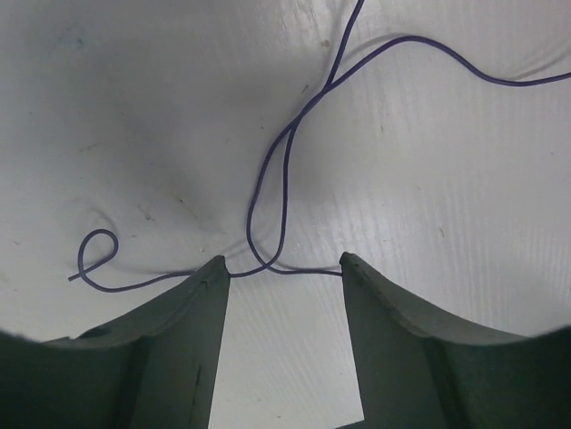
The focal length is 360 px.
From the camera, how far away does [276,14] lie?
120mm

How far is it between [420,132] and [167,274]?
0.442 feet

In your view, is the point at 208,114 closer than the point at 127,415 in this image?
No

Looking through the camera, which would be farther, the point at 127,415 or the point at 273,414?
the point at 273,414

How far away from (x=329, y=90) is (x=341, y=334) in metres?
0.145

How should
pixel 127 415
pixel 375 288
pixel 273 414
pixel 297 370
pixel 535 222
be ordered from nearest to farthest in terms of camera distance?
pixel 127 415
pixel 375 288
pixel 535 222
pixel 297 370
pixel 273 414

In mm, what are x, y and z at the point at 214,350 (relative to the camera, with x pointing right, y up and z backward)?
(-23, -44, -115)

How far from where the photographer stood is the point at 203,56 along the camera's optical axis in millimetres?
124

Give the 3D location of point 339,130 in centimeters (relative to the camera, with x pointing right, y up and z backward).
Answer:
(2.2, 3.4, -14.4)

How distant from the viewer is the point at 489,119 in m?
0.148

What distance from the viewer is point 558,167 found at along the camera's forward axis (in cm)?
16.5

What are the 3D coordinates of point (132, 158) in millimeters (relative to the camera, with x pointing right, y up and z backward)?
(-61, 22, -141)

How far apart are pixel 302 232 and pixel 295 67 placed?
0.074 meters

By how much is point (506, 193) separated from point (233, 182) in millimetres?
130

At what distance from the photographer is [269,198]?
6.22 inches

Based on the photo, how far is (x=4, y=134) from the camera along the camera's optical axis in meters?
0.131

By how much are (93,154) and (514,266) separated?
0.220 metres

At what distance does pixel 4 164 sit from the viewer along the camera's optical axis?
138 mm

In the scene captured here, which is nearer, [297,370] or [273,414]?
[297,370]

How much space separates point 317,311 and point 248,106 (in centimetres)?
12.1

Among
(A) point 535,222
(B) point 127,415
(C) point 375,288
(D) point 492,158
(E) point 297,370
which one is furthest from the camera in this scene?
(E) point 297,370

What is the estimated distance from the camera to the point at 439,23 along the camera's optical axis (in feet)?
0.414

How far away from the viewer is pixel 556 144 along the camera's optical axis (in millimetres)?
158
